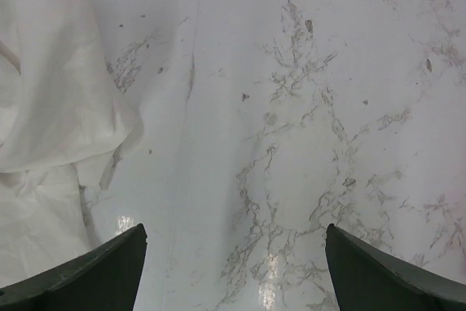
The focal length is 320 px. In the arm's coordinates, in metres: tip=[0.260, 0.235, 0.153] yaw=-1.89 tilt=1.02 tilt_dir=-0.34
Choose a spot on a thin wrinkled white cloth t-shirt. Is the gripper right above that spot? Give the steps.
Thin wrinkled white cloth t-shirt: pixel (56, 117)
Spot straight below the gripper: (230, 237)
Gap right in the image ~ -0.132 m
Gap up in the image ~ 0.090 m
Image right, in the arm's axes = (cos(yaw), sin(yaw)) = (cos(-1.89), sin(-1.89)) = (-0.314, -0.949)
Image up, in the arm's axes = (-sin(yaw), cos(yaw)) = (0.949, -0.314)
Move = gap right * image right + gap up * image up = -0.132 * (-0.314, -0.949) + 0.090 * (0.949, -0.314) = (0.127, 0.097) m
Target = tip + move = (0.260, 0.235) + (0.127, 0.097) = (0.387, 0.332) m
Distance to move = sqrt(0.127**2 + 0.097**2) = 0.160 m
Lined up (within 0.02 m)? 0.160 >= 0.02, so no
